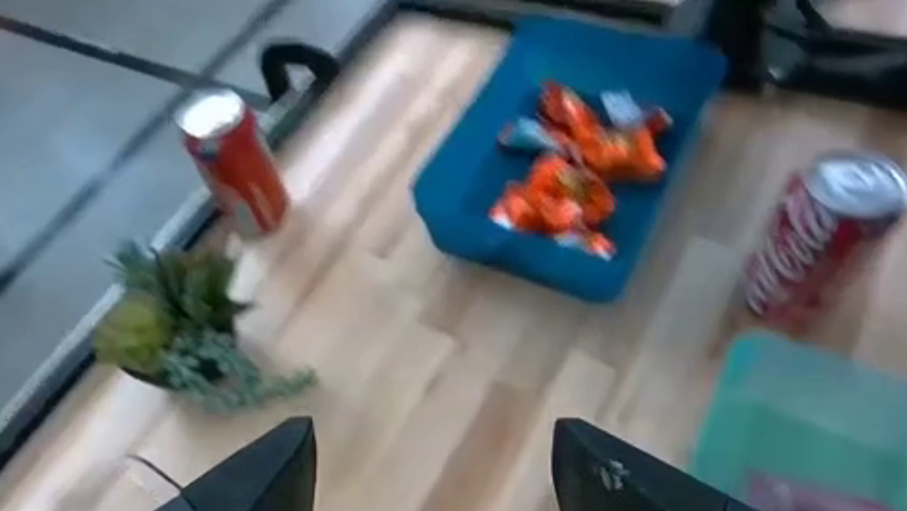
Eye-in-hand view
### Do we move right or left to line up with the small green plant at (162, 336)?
I'm going with left.

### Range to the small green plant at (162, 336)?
I'd say 46cm.

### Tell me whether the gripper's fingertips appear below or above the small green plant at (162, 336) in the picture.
The gripper's fingertips appear below the small green plant at (162, 336) in the picture.

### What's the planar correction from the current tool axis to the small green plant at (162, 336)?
The gripper should go 18cm left and 10cm down.

